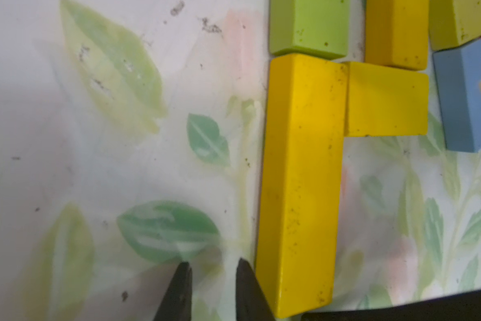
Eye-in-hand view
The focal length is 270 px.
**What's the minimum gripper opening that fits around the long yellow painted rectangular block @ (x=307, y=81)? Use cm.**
3.2 centimeters

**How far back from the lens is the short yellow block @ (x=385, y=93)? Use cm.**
12.4 centimeters

